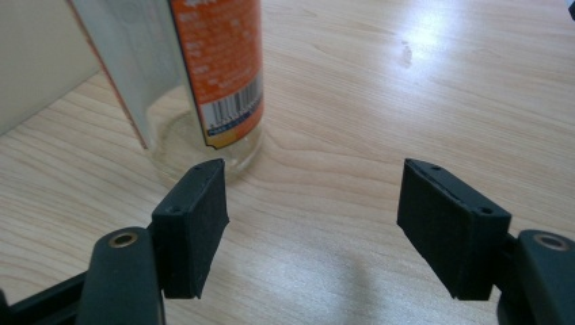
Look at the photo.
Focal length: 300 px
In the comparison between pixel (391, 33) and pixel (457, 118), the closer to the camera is pixel (457, 118).
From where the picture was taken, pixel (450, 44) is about 24.3 cm away.
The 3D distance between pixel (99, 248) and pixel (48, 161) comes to 13.0 cm.
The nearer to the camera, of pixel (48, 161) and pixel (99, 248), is pixel (99, 248).
